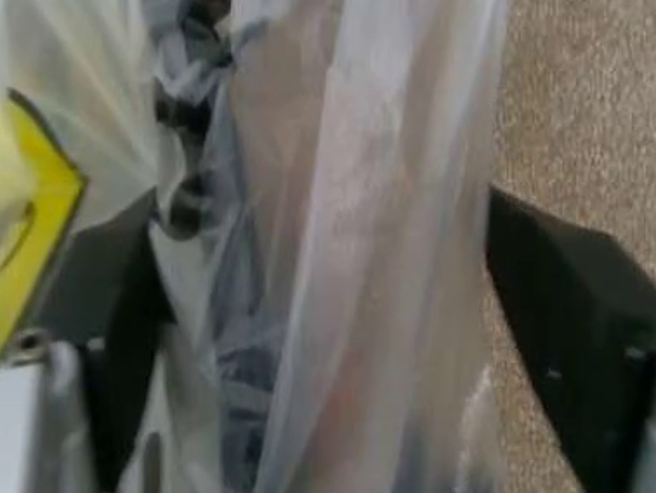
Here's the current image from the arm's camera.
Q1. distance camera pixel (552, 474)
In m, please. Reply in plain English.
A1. It's roughly 0.309 metres from the lens.

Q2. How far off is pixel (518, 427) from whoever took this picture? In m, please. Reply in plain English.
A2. About 0.315 metres from the camera.

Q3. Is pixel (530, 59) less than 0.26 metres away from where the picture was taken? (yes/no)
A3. no

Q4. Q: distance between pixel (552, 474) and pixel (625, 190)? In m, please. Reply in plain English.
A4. 0.119 metres or so.

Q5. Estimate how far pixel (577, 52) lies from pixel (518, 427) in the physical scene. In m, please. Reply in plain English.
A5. Roughly 0.159 metres in a straight line.

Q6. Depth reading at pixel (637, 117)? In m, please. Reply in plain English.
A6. 0.319 metres or so.

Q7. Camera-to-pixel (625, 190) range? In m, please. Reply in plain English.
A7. Depth: 0.316 metres.

